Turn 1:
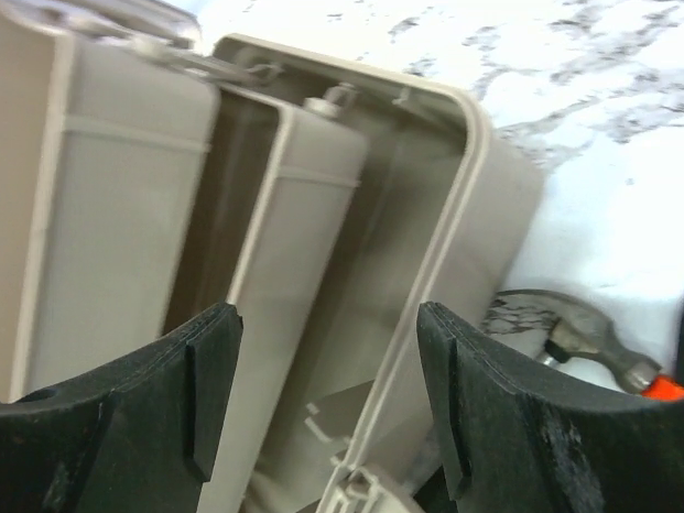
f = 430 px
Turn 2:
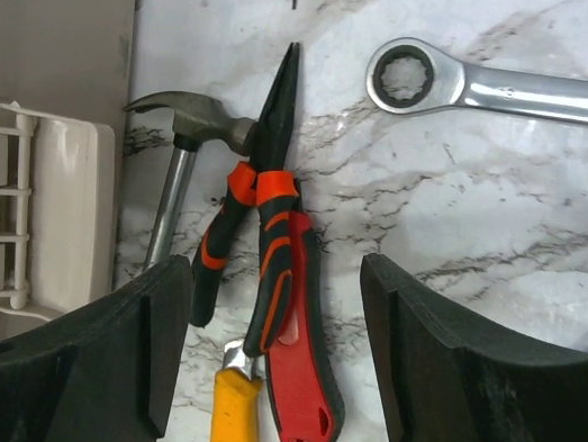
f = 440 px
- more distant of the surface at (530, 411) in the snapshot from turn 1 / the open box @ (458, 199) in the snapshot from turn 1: The open box @ (458, 199) in the snapshot from turn 1
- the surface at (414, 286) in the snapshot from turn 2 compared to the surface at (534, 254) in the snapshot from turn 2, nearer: The surface at (414, 286) in the snapshot from turn 2
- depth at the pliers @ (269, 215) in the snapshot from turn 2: 22 centimetres
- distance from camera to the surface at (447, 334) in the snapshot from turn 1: 11 centimetres
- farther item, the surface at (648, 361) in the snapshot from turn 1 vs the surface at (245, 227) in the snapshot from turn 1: The surface at (245, 227) in the snapshot from turn 1
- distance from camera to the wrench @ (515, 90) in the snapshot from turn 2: 20 centimetres
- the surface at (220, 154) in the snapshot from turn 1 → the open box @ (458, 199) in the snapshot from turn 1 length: 14 centimetres
